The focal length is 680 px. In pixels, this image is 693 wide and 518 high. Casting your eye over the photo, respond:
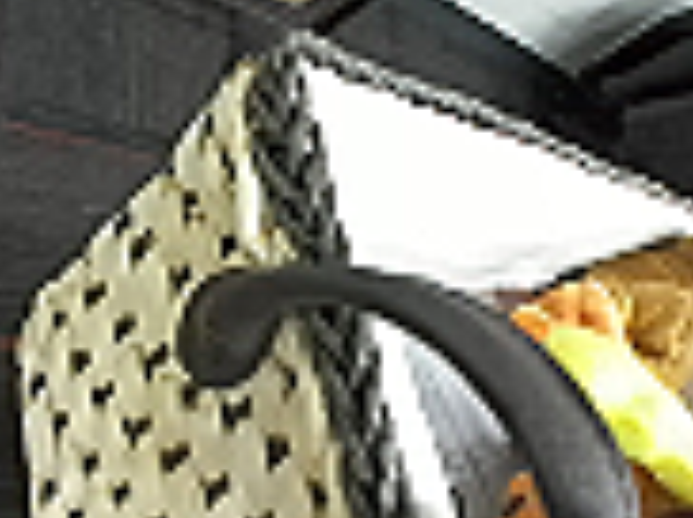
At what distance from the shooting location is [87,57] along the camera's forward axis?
117.8cm

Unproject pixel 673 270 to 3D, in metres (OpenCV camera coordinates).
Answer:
(0.218, 0.008, 0.433)

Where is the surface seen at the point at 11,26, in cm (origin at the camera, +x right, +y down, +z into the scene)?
(-50.8, -35.5, 110.4)

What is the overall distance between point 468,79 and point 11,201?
1314 mm

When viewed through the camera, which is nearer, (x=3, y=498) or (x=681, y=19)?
(x=3, y=498)

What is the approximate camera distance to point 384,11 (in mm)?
1747

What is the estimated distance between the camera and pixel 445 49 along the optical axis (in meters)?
1.918

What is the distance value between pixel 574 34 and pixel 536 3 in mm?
222

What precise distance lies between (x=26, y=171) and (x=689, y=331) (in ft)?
3.142

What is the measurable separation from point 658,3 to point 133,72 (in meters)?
1.456

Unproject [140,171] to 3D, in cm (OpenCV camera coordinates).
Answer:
(-33.9, -14.6, 118.4)

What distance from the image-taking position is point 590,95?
7.403 ft

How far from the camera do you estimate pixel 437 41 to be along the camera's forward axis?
1.893 meters

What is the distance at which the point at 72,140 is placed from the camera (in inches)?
44.06

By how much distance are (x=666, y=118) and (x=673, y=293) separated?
134.6 centimetres

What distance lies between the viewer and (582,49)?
2.065 metres

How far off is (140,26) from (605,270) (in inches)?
41.81

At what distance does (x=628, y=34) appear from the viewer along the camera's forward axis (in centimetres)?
199.3

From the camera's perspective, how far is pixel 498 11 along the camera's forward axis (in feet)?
6.154
